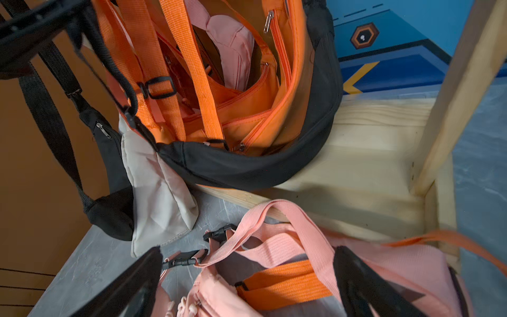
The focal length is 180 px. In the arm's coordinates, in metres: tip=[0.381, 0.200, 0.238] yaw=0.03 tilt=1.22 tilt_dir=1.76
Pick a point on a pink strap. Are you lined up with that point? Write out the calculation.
Pink strap: pixel (317, 248)
Going straight down, the gripper lands at: (313, 297)
Gap right in the picture ~ 0.024 m
Gap up in the picture ~ 0.040 m
Picture right, in the arm's axes = (cos(yaw), sin(yaw)) = (cos(0.03), sin(0.03)) = (1.000, 0.030)
Picture up, in the arm's axes = (-sin(yaw), cos(yaw)) = (-0.030, 1.000)
Move = gap right * picture right + gap up * picture up = 0.024 * (1.000, 0.030) + 0.040 * (-0.030, 1.000) = (0.023, 0.041) m
Target = tip + move = (0.381, 0.200) + (0.023, 0.041) = (0.404, 0.241) m
Length of the move = sqrt(0.023**2 + 0.041**2) = 0.047 m
Lined up (within 0.02 m)? 0.047 >= 0.02, so no
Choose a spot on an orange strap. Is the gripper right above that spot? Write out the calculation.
Orange strap: pixel (169, 10)
Going straight down, the gripper lands at: (313, 297)
Gap right in the picture ~ -0.045 m
Gap up in the picture ~ 0.188 m
Picture right, in the arm's axes = (cos(yaw), sin(yaw)) = (cos(0.03), sin(0.03)) = (1.000, 0.030)
Picture up, in the arm's axes = (-sin(yaw), cos(yaw)) = (-0.030, 1.000)
Move = gap right * picture right + gap up * picture up = -0.045 * (1.000, 0.030) + 0.188 * (-0.030, 1.000) = (-0.051, 0.187) m
Target = tip + move = (0.381, 0.200) + (-0.051, 0.187) = (0.330, 0.387) m
Length of the move = sqrt((-0.051)**2 + 0.187**2) = 0.194 m
Lined up (within 0.02 m)? 0.194 >= 0.02, so no
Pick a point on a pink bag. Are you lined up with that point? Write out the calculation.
Pink bag: pixel (411, 264)
Going straight down, the gripper lands at: (313, 297)
Gap right in the picture ~ 0.103 m
Gap up in the picture ~ 0.014 m
Picture right, in the arm's axes = (cos(yaw), sin(yaw)) = (cos(0.03), sin(0.03)) = (1.000, 0.030)
Picture up, in the arm's axes = (-sin(yaw), cos(yaw)) = (-0.030, 1.000)
Move = gap right * picture right + gap up * picture up = 0.103 * (1.000, 0.030) + 0.014 * (-0.030, 1.000) = (0.103, 0.017) m
Target = tip + move = (0.381, 0.200) + (0.103, 0.017) = (0.484, 0.217) m
Length of the move = sqrt(0.103**2 + 0.017**2) = 0.104 m
Lined up (within 0.02 m)? 0.104 >= 0.02, so no
